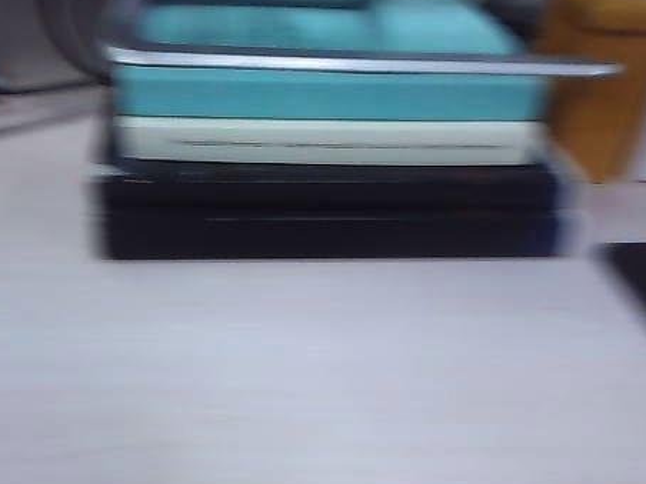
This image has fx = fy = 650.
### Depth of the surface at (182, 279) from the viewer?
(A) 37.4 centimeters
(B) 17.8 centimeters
A

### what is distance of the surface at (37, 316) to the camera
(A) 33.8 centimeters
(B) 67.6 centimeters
A

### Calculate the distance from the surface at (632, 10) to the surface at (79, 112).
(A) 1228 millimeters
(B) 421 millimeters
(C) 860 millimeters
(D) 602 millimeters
B

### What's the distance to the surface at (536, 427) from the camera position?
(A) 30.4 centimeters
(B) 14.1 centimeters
A

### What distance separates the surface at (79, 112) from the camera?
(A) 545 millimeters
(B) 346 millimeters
A

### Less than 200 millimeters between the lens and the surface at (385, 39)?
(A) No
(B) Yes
A

